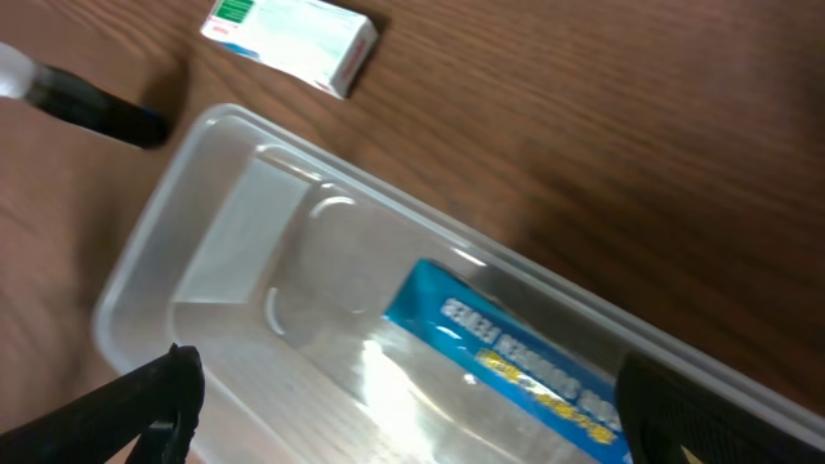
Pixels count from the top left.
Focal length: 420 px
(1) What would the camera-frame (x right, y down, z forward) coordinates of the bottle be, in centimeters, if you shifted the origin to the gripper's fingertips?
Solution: (-22.7, -12.4, 15.7)
